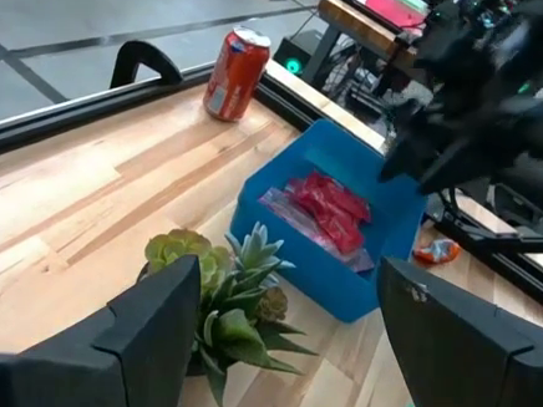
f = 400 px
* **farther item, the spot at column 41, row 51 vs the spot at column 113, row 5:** spot at column 113, row 5
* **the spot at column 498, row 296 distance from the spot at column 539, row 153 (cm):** 34
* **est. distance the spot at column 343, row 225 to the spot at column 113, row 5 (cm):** 284
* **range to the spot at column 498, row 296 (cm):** 59
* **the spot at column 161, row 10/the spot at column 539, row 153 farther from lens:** spot at column 161, row 10
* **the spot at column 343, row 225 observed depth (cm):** 51
